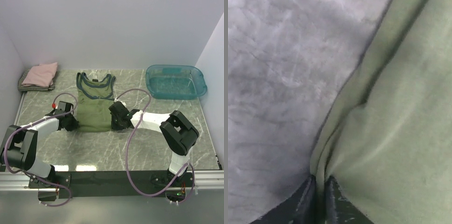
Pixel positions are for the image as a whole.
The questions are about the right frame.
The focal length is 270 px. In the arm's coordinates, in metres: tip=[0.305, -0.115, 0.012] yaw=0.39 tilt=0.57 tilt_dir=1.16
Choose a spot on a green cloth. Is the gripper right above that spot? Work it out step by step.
Green cloth: at (437, 112)
Going straight down, the gripper lands at: (317, 177)
Error right in the image ≈ 0.068 m
Error up in the image ≈ 0.033 m
Image right, in the arm's axes = (cos(yaw), sin(yaw)) = (cos(0.39), sin(0.39)) = (0.925, 0.380)
Image up, in the arm's axes = (-sin(yaw), cos(yaw)) = (-0.380, 0.925)
Move = error right × image right + error up × image up = 0.068 × (0.925, 0.380) + 0.033 × (-0.380, 0.925) = (0.050, 0.056) m
Goal = tip + move = (0.305, -0.115) + (0.050, 0.056) = (0.355, -0.059) m
Distance to move = √(0.050² + 0.056²) = 0.075 m
Lined up (within 0.02 m)? 0.075 ≥ 0.02, so no
